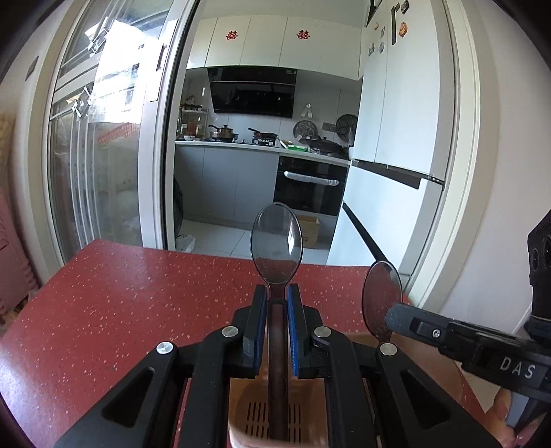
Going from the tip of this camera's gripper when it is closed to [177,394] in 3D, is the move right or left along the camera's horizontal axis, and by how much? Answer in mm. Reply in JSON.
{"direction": "left", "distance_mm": 36}

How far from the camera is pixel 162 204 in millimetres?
441

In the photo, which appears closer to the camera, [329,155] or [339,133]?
[329,155]

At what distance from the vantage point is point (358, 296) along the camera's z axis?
1.262 feet

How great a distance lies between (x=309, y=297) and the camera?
14.54 inches

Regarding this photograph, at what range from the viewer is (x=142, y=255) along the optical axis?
0.401 m

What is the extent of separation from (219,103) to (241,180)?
102.1cm

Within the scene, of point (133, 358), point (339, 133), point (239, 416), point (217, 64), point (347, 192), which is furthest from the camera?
point (339, 133)

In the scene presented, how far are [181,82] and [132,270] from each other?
0.425m

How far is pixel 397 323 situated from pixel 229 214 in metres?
1.933

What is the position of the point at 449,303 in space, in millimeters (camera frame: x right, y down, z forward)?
(422, 165, 377)

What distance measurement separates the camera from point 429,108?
38.4 cm

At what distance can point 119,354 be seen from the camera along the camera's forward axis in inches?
7.23

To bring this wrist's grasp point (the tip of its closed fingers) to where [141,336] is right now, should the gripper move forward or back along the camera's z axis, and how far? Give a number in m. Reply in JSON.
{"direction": "forward", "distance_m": 0.091}

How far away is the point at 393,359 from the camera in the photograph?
5.9 cm

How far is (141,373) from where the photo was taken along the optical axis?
0.051 meters

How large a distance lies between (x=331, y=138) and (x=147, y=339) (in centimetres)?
231.0

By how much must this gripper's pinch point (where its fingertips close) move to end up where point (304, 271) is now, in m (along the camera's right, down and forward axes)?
(0.056, 0.042, 0.316)

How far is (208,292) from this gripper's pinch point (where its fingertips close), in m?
0.249

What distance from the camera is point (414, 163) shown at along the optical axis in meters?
0.486

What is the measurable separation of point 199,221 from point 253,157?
0.821 m

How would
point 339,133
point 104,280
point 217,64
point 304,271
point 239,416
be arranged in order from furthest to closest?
point 339,133 > point 217,64 > point 304,271 > point 104,280 > point 239,416

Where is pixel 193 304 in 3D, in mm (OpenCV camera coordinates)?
(-135, 109, 308)

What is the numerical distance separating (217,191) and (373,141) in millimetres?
1436

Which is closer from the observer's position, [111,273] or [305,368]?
[305,368]

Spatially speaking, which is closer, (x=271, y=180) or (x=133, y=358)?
(x=133, y=358)

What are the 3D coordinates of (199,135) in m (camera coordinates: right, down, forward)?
(-0.795, -1.017, 1.895)
